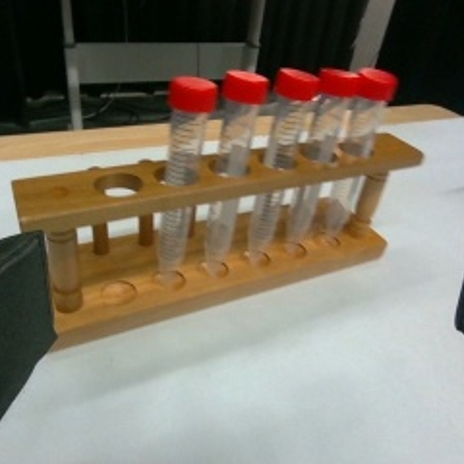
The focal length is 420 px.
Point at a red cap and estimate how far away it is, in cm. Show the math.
Location: (192, 91)
Endpoints: (169, 93), (217, 93)
Size in the image = 217 − 169 = 48 px
Real size ≈ 2.2 cm
Depth = focal length × real size / size in the image = 420 × 2.2 / 48 = 19.3 cm
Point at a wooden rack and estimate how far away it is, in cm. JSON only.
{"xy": [113, 298], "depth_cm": 23.6}
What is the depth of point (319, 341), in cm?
24.5
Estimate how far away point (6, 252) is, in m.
0.08
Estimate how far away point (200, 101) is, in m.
0.19
